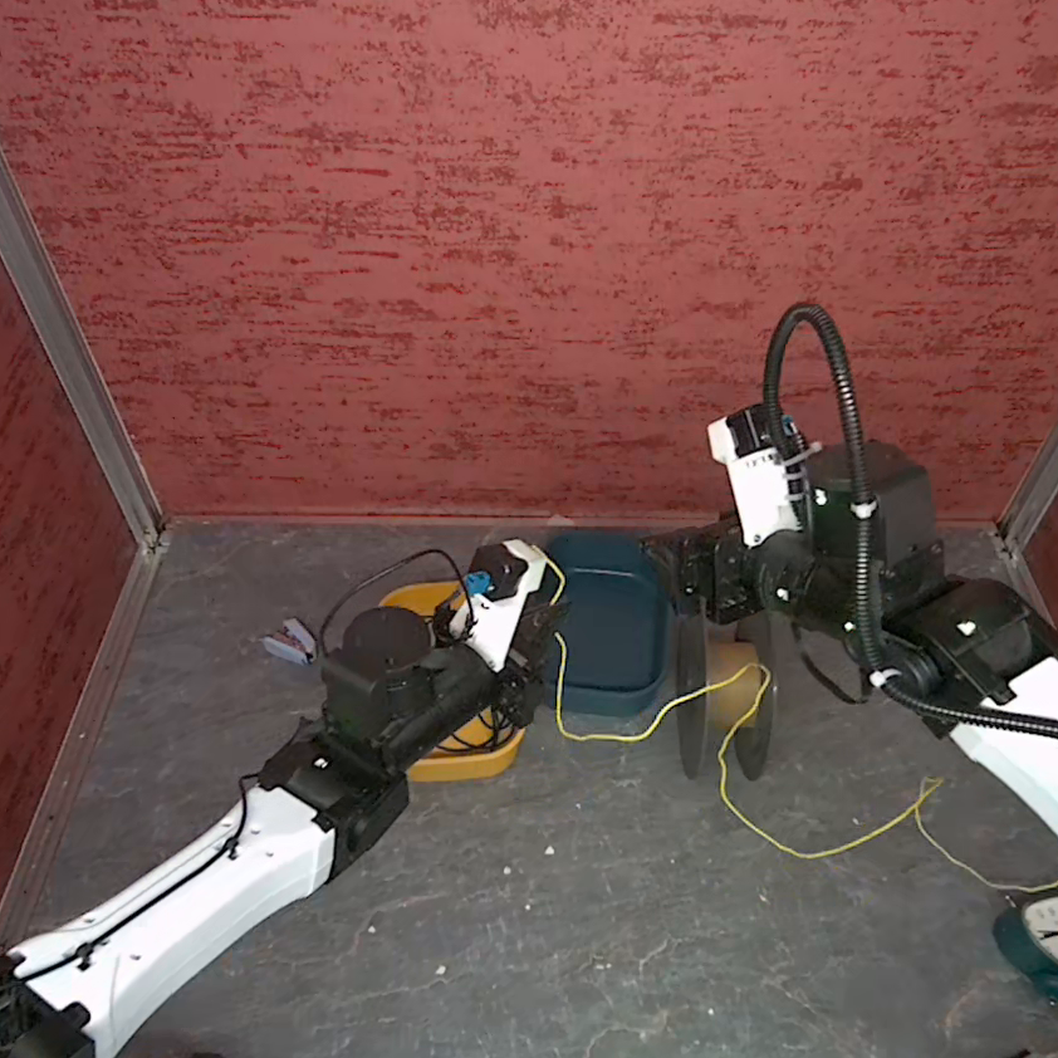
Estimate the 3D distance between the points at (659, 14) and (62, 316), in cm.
70.0
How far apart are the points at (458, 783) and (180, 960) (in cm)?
50.9
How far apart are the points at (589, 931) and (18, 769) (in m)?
0.642
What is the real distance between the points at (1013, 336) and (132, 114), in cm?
96.0
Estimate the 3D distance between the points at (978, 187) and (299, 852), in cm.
88.6
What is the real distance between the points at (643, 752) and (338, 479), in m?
0.558
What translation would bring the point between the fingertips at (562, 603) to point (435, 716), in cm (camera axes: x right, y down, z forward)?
-9.3, 8.2, -10.3
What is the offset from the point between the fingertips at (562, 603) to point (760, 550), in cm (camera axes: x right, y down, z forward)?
13.3, -3.5, -13.2
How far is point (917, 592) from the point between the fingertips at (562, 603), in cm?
30.0
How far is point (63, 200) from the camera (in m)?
0.930
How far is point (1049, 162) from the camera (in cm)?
88.9
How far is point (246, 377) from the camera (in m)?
1.092
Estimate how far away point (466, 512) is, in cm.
128.1
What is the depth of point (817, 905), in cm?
91.1
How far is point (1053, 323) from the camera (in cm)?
103.2
